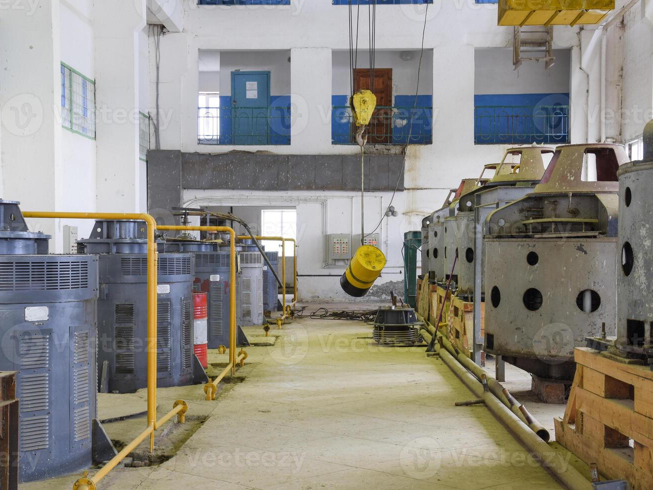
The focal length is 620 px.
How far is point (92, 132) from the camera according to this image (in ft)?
38.1

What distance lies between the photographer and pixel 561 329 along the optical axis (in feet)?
17.0

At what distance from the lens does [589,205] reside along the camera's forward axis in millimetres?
5375

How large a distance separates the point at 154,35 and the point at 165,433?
14.4 meters

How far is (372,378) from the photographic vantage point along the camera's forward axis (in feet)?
22.7

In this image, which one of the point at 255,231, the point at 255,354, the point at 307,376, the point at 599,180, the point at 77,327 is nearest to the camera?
the point at 77,327

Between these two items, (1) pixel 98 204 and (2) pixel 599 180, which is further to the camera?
(1) pixel 98 204

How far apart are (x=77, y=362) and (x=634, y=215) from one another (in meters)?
3.27

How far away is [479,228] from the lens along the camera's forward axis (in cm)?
702

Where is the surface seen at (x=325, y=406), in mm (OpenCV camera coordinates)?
(-14, 1470, 5664)

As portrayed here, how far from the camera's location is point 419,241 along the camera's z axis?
524 inches

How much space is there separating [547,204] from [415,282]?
7979 mm

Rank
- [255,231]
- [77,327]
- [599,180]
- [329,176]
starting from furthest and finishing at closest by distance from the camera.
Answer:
[255,231] → [329,176] → [599,180] → [77,327]

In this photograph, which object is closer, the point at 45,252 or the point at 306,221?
the point at 45,252

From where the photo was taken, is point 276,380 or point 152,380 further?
point 276,380

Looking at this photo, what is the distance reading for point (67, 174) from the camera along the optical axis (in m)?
10.6

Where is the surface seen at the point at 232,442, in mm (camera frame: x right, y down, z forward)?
(-692, 1447, 4558)

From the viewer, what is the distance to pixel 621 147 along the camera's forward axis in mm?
5961

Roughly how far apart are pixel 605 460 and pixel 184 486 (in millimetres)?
2390

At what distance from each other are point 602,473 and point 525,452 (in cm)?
85

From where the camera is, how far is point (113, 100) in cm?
1185

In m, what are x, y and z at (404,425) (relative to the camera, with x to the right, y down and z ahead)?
(0.63, 1.45, 5.02)

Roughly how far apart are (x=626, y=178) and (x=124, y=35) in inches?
423
